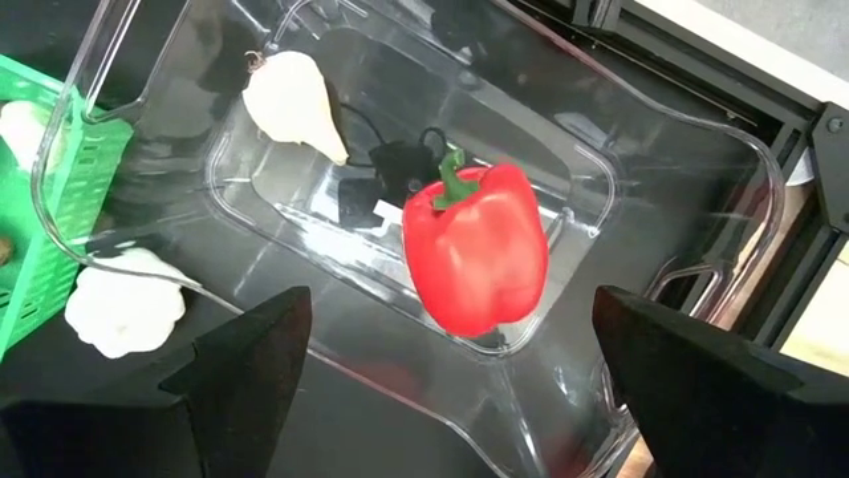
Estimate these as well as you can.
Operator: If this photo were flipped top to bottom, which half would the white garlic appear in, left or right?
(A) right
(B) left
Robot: (B)
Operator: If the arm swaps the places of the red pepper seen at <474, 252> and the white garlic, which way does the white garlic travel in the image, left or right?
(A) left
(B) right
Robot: (B)
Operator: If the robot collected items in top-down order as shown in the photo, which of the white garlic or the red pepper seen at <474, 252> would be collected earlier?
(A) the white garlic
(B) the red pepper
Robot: (A)
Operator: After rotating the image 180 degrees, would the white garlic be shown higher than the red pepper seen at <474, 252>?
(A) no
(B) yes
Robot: (A)
